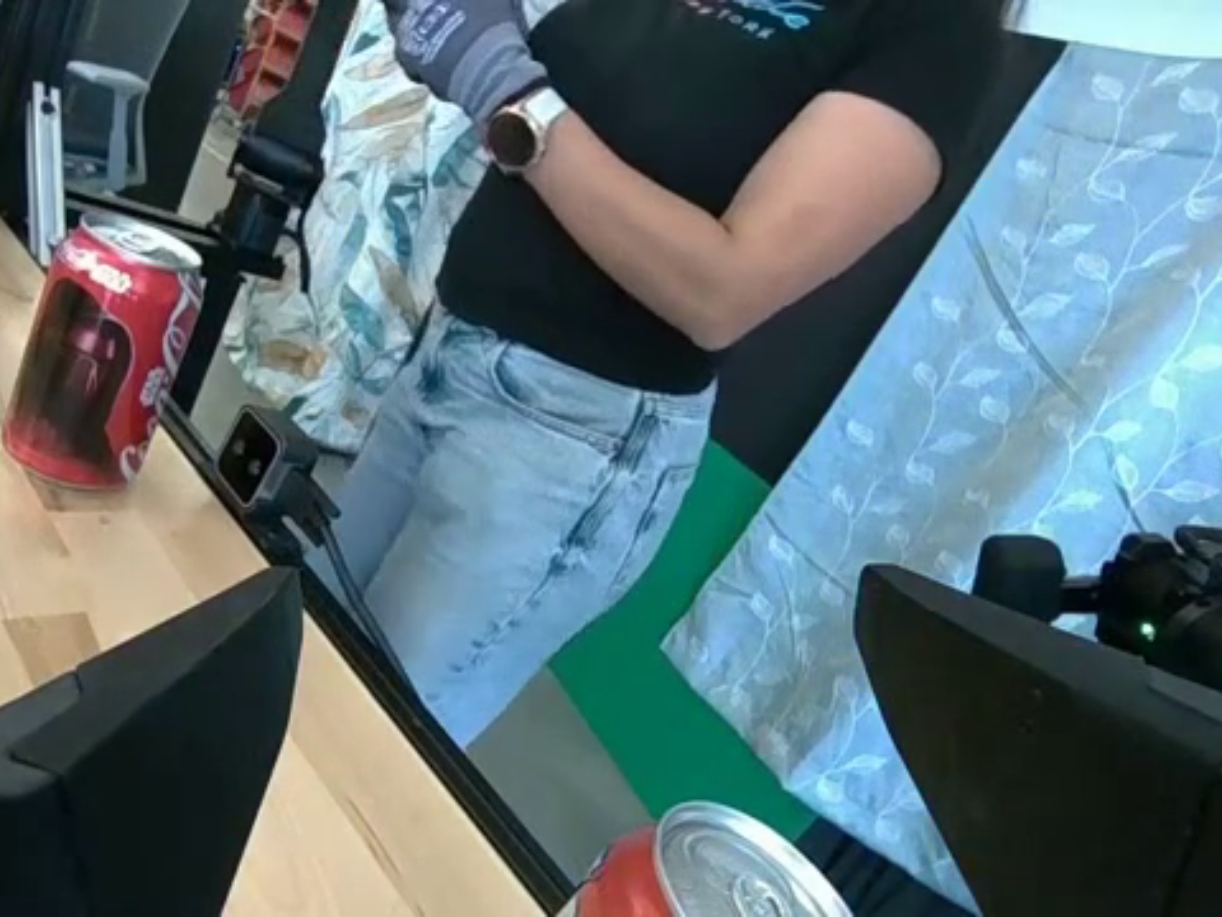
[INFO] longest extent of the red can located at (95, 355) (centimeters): 13.2
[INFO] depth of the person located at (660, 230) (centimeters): 55.0
